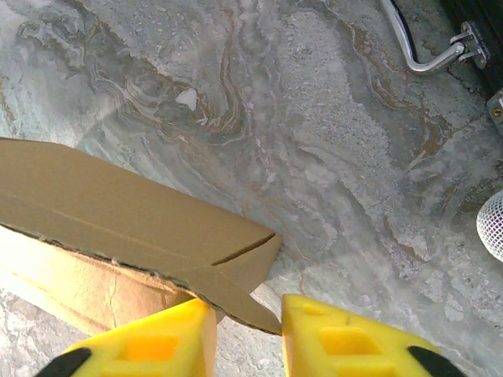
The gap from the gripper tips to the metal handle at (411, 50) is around 9.6 inches.
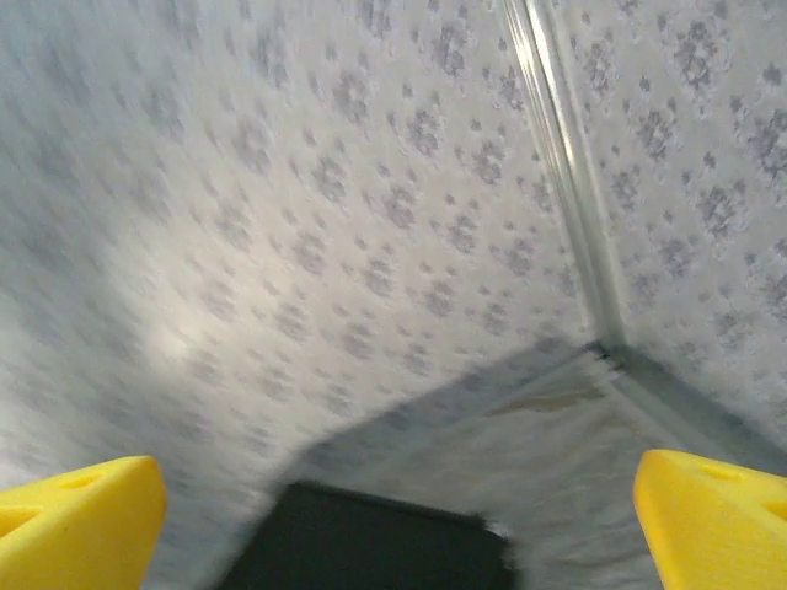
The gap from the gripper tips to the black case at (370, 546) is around 15.7 inches.
